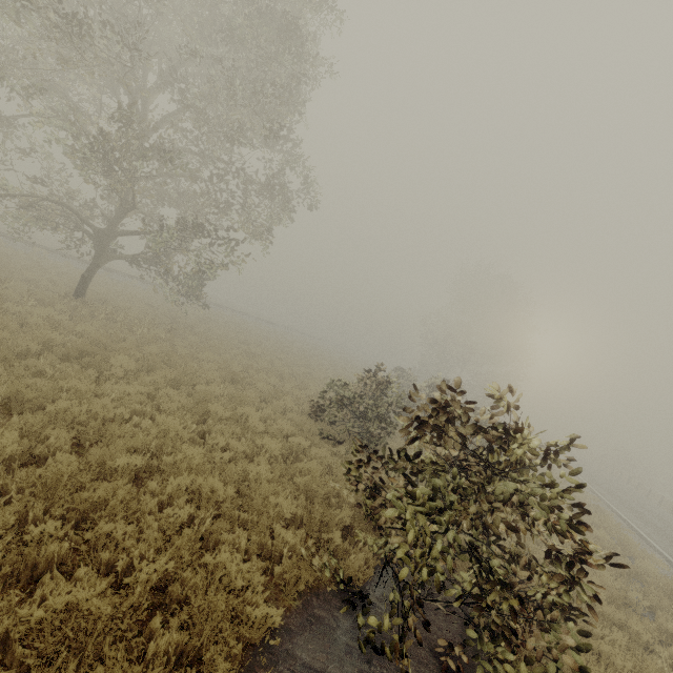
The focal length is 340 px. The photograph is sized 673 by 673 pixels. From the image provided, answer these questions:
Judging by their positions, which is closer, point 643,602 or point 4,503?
point 4,503

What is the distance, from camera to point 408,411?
192 inches

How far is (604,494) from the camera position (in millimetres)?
22641

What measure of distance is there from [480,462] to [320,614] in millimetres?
3157

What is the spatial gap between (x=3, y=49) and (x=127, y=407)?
1357 cm

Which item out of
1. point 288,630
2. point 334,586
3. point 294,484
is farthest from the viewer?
point 294,484

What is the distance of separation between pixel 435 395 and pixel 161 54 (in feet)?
61.3

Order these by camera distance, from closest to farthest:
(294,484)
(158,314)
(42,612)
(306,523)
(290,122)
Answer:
(42,612) → (306,523) → (294,484) → (290,122) → (158,314)

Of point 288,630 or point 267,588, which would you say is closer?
point 288,630

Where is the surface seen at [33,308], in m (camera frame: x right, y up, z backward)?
(-10.28, 0.94, -11.40)

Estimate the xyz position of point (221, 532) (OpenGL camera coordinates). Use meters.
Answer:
(-1.76, -3.00, -5.14)

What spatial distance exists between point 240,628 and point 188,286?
17341mm

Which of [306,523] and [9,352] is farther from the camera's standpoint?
[9,352]

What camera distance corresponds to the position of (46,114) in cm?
1129

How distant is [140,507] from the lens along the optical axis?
16.6 feet

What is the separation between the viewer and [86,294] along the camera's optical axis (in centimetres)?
1552

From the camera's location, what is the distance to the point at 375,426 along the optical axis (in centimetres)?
1127

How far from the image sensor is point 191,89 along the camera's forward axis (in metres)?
12.1

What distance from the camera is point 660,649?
21.5 feet
